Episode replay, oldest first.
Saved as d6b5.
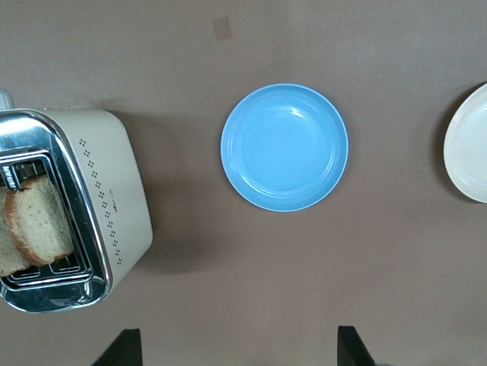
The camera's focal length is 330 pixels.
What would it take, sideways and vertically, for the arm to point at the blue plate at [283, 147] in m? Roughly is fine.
0.04 to the right, 0.13 up

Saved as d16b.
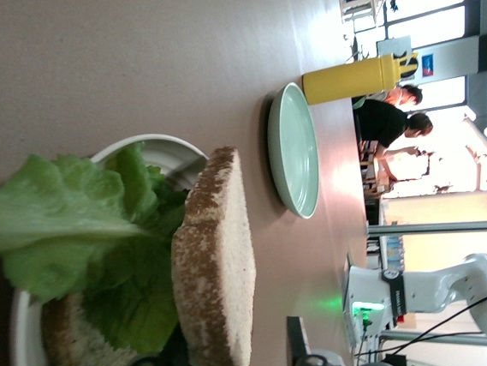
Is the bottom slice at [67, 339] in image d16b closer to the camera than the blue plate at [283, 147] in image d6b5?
yes

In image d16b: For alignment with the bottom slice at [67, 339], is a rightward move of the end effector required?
no

